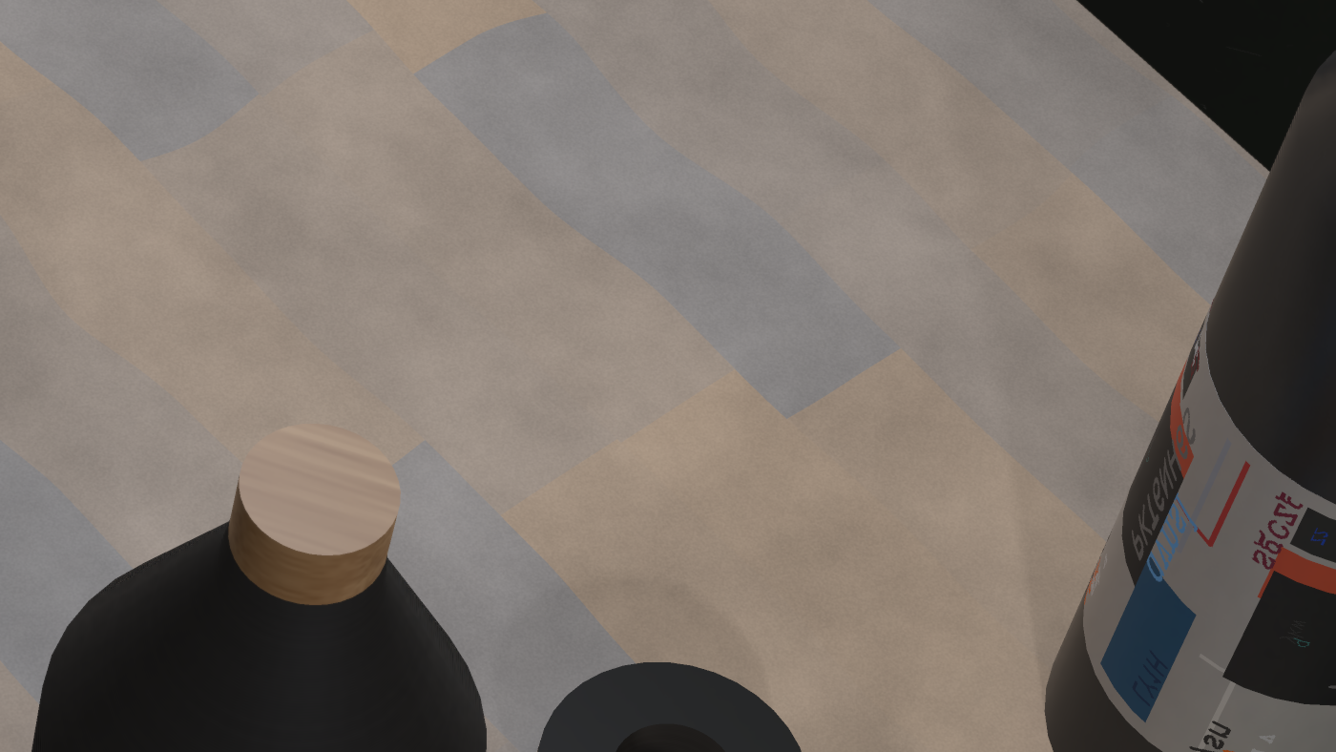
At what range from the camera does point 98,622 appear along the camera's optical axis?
993 millimetres

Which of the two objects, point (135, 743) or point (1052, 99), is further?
point (1052, 99)

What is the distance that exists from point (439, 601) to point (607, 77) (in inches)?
7.50

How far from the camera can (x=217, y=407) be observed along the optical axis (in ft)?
4.401

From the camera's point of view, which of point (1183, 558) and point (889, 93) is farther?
point (889, 93)

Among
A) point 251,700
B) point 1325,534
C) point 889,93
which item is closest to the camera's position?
point 251,700

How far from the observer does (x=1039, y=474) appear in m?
1.380

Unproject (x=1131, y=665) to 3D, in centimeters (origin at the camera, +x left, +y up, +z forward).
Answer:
(-11.5, -7.2, 127.4)

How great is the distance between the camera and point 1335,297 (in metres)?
1.149

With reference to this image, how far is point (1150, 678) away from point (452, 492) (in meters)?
0.194

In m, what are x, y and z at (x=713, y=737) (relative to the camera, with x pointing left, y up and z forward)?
(-0.011, -0.090, 1.284)

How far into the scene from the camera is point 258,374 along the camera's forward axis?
1351mm

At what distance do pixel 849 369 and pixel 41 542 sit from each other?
23.0 cm

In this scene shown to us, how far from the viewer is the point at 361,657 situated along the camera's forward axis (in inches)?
37.83

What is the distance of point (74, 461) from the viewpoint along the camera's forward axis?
132.2 centimetres

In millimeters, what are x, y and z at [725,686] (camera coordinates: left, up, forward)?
(-15, -78, 1294)

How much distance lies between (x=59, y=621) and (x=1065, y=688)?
0.257 meters

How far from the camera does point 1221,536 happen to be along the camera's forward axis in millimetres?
1221

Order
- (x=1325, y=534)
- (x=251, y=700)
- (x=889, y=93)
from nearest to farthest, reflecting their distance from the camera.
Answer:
(x=251, y=700) → (x=1325, y=534) → (x=889, y=93)

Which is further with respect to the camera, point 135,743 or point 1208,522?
point 1208,522

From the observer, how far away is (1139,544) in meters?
1.257

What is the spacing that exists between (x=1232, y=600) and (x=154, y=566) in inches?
13.24

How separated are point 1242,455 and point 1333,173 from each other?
0.089 metres
